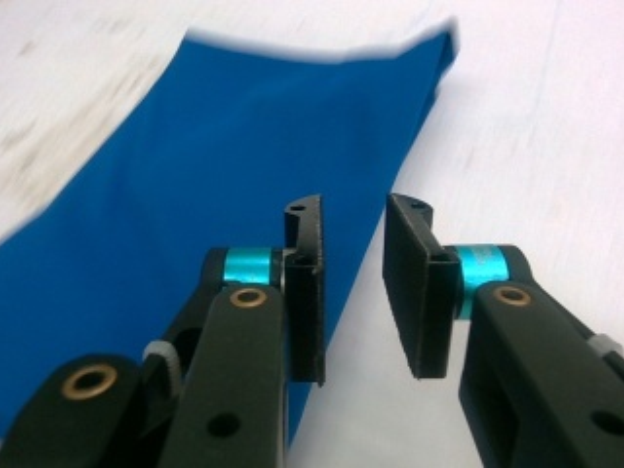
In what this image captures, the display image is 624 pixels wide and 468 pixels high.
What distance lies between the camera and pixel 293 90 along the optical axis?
0.217m

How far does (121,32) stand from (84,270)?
0.704 ft

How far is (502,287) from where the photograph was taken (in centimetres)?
7.3

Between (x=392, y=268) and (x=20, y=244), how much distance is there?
19.1cm

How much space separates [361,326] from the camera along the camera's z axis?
0.508ft

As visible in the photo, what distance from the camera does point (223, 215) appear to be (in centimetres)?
19.2

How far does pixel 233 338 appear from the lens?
0.063m

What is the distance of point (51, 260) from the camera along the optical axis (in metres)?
0.197

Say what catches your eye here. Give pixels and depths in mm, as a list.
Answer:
- cloth (170, 166): 216 mm

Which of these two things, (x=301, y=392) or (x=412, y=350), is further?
(x=301, y=392)

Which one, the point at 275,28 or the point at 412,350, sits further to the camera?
the point at 275,28

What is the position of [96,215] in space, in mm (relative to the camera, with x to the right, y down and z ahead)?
(-106, -9, 209)

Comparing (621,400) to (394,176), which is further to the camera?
(394,176)

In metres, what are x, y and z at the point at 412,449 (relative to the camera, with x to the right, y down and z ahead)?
(0.031, 0.066, 0.129)

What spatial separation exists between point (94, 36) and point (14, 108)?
0.084 meters

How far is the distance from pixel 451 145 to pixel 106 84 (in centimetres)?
22.5

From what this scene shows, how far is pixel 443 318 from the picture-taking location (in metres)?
0.082

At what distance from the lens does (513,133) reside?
192 millimetres
